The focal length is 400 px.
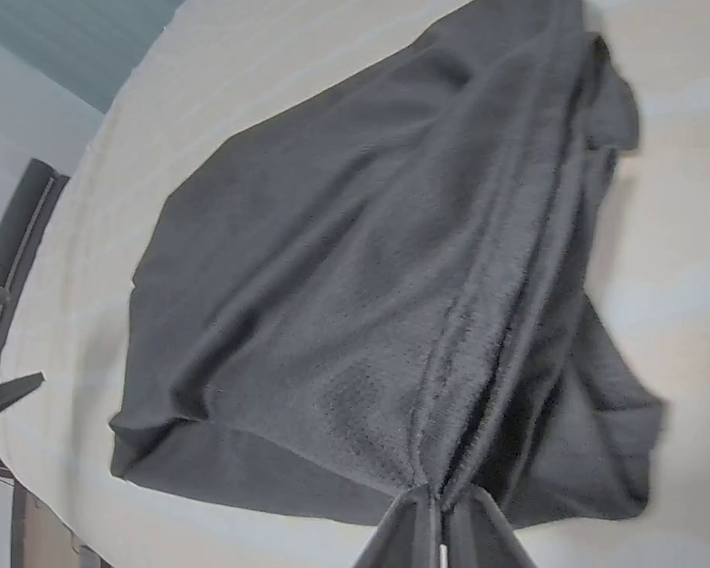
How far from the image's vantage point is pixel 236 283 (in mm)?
192

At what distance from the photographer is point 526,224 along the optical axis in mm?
109

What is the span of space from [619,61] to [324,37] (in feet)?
0.826

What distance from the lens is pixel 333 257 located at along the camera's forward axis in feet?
0.534

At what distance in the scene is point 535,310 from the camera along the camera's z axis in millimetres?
101

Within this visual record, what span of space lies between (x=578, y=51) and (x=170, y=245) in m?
0.261

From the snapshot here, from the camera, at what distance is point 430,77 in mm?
172

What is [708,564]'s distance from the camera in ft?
0.210

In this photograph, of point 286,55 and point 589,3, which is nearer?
point 589,3

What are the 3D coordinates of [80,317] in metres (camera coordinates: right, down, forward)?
(-0.323, 0.037, 0.431)

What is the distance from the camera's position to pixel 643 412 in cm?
8.7

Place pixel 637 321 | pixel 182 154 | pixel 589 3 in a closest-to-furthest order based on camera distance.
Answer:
1. pixel 637 321
2. pixel 589 3
3. pixel 182 154

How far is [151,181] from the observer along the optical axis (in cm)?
43.1

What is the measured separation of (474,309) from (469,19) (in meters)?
0.151

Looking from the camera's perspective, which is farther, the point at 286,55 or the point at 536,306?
the point at 286,55

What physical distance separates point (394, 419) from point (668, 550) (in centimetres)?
8.5

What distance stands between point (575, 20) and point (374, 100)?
10.0 cm

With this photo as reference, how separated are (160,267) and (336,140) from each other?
0.155 metres

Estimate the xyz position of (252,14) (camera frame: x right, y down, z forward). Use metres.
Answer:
(-0.156, -0.371, 0.498)

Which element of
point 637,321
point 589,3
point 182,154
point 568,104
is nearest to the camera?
point 637,321

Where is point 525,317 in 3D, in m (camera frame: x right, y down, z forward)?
(0.046, 0.009, 0.101)

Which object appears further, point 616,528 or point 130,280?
point 130,280

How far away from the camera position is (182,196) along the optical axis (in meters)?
0.281
